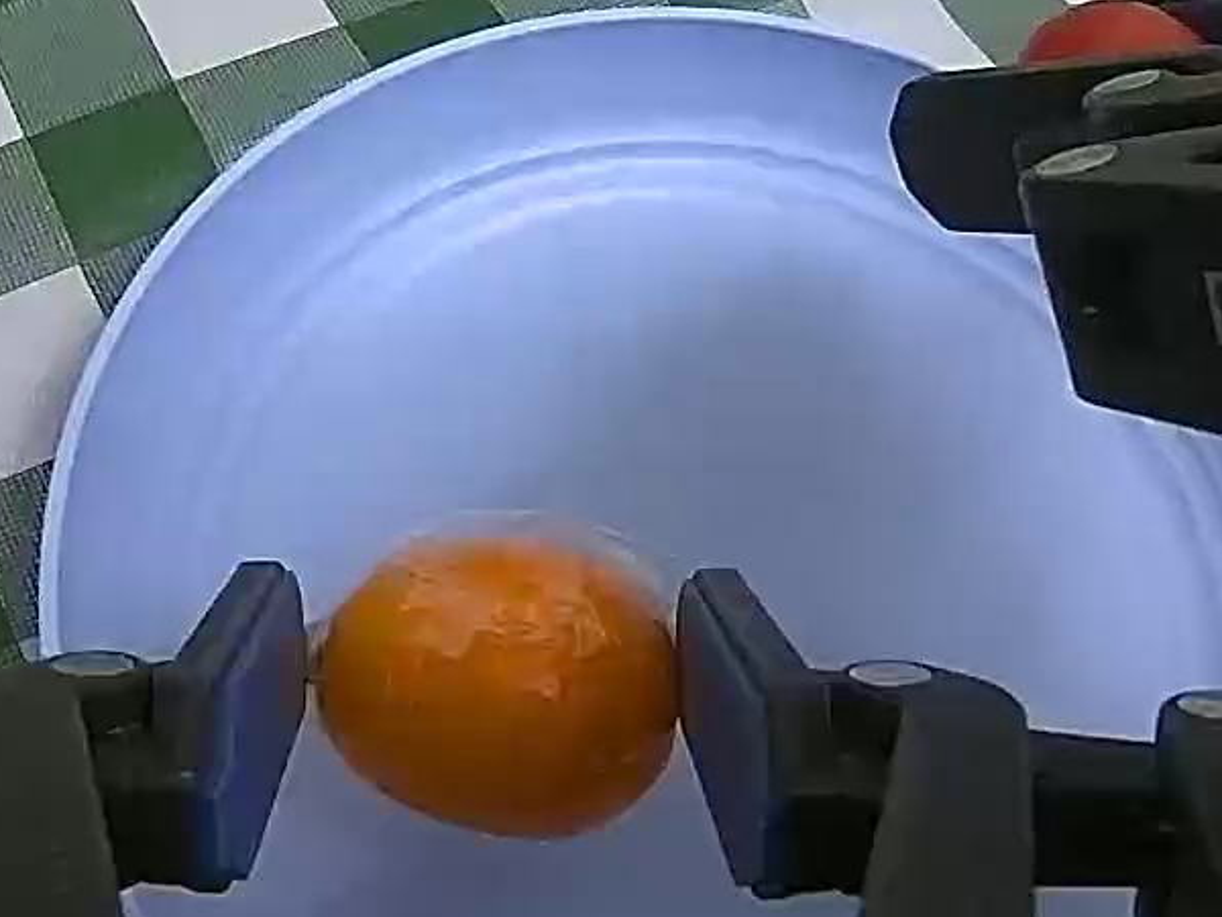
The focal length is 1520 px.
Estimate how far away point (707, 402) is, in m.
0.237
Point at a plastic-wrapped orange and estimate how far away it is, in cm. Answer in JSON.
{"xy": [497, 714], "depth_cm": 12.7}
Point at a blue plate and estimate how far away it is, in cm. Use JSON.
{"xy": [540, 302], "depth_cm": 24.3}
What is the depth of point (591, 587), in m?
0.135
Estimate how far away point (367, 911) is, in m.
0.183
